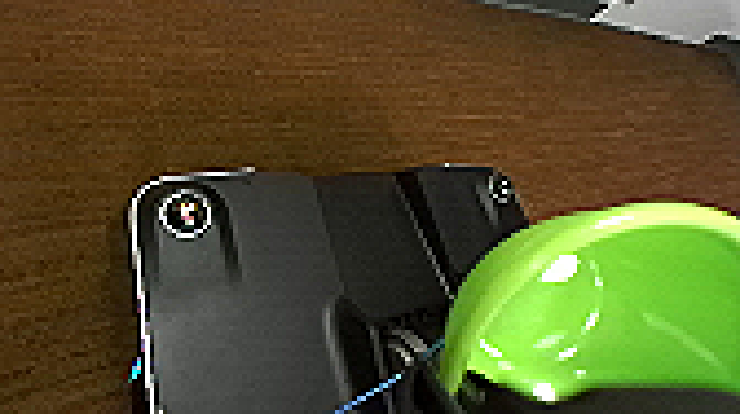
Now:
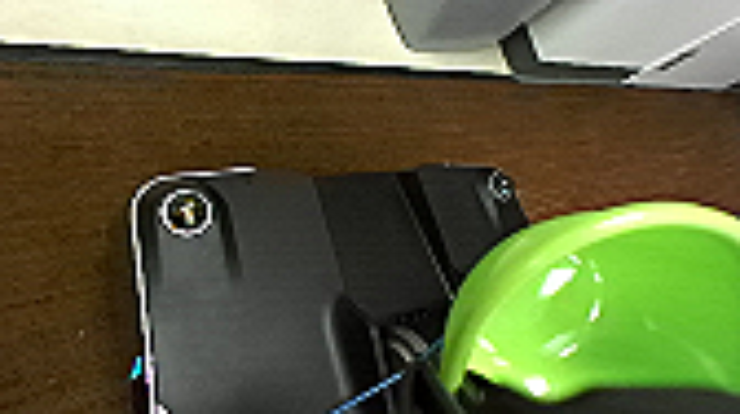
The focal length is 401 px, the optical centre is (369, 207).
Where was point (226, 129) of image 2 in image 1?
[225, 130]
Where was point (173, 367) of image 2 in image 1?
[173, 371]
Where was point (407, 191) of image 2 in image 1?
[407, 193]
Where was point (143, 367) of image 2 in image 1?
[142, 372]
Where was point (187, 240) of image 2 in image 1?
[186, 240]
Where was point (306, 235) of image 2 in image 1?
[306, 237]
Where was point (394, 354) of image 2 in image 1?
[393, 354]
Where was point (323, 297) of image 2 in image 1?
[323, 300]
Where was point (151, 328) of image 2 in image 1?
[151, 332]
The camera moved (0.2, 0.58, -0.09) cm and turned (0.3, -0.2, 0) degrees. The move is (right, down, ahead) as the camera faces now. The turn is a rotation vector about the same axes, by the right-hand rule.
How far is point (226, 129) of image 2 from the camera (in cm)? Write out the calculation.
In image 1: (225, 130)
Lens distortion: small
Without the rotation = (225, 130) rotated by (-0.3, 0.2, 0) degrees = (227, 132)
Parallax in y = 132 − 129 = 3 px, too small to triangulate
Depth ≈ 73.7 cm
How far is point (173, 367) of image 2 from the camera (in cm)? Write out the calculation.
In image 1: (173, 371)
Lens distortion: small
Without the rotation = (173, 371) rotated by (-0.3, 0.2, 0) degrees = (174, 373)
Parallax in y = 373 − 367 = 6 px, too small to triangulate
Depth ≈ 40.5 cm
